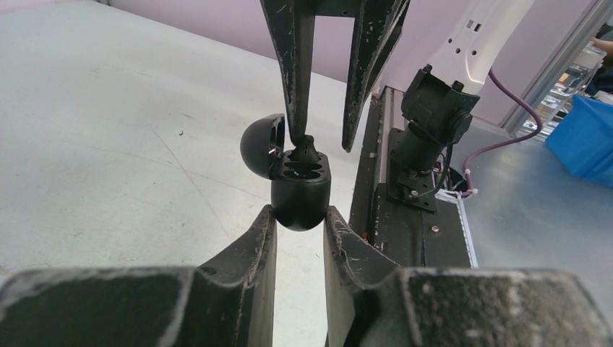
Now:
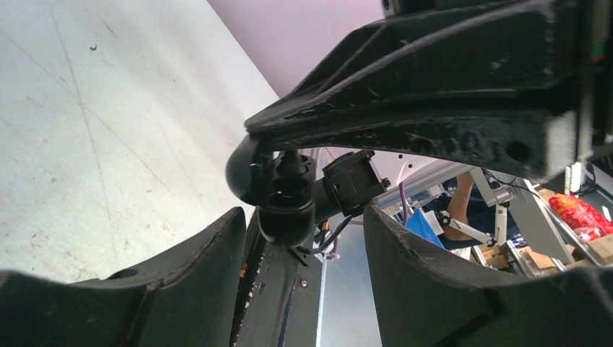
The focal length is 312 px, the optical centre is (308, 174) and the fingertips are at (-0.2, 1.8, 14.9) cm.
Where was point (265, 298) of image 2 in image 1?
[392, 255]
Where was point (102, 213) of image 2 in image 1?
[221, 233]
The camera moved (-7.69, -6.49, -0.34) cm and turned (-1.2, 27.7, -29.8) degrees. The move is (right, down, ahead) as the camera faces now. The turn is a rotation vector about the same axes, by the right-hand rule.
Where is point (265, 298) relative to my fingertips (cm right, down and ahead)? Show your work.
Match in image 1: (392, 255)
Lens distortion: small
Corrected for the turn = (392, 255) rotated by (1.2, -27.7, 29.8) degrees = (194, 242)
Disparity in x = 194 - 265 = -71 px
Pixels from centre = 194 - 308 = -114 px
Depth = (focal length * move right - pixels from centre * move ahead) / disparity = (312 * (-7.69) - (-114) * (-0.34)) / (-71) = (-2399.28 - 38.76) / (-71) = -2438.04 / (-71) = 34.3 cm
Right of the camera = (x - centre x) * depth / focal length = (265 - 308) * 34.3 / 312 = -4.7 cm
Down from the camera = (y - centre y) * depth / focal length = (298 - 174) * 34.3 / 312 = 13.6 cm
Offset = (right, down, depth) - fingertips = (-4.7, 13.6, 34.3) - (-0.2, 1.8, 14.9) = (-4.5, 11.8, 19.4) cm
Between the fingers? no
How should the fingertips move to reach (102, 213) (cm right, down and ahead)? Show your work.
Match in image 1: (221, 233)
Lens distortion: small
Corrected for the turn = (221, 233) rotated by (1.2, -27.7, 29.8) degrees = (-3, 129)
Disparity in x = -3 - 102 = -105 px
Pixels from centre = -3 - 308 = -311 px
Depth = (focal length * move right - pixels from centre * move ahead) / disparity = (312 * (-7.69) - (-311) * (-0.34)) / (-105) = (-2399.28 - 105.74) / (-105) = -2505.02 / (-105) = 23.9 cm
Right of the camera: about -16.0 cm
Down from the camera: about 3.1 cm
Offset = (right, down, depth) - fingertips = (-16.0, 3.1, 23.9) - (-0.2, 1.8, 14.9) = (-15.8, 1.3, 9.0) cm
Between the fingers? no
